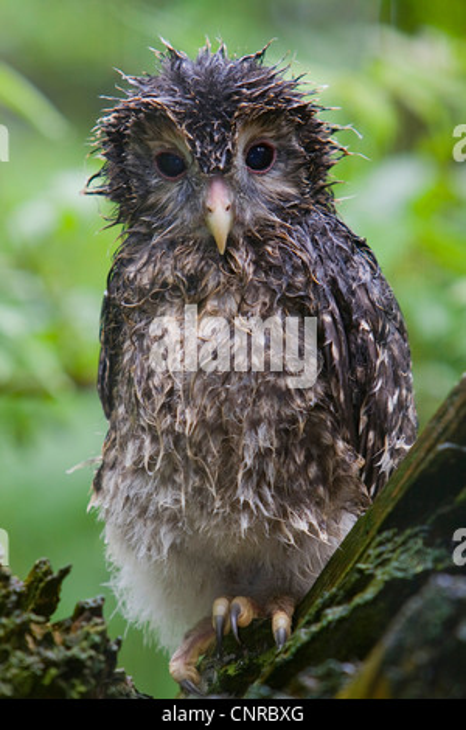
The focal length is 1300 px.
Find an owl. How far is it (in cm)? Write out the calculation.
Position in the image: (224, 347)
Edge pixels: (196, 687), (224, 48)
Span in pixels = √((224 − 196)² + (687 − 48)²) = 640 px
True span ≈ 28.0 cm
Distance from the camera = focal length × true span ÷ span in pixels = 1300 × 28.0 ÷ 640 = 56.9 cm
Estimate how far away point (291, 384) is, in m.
0.551
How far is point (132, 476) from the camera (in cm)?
57.6
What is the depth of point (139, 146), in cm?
58.9
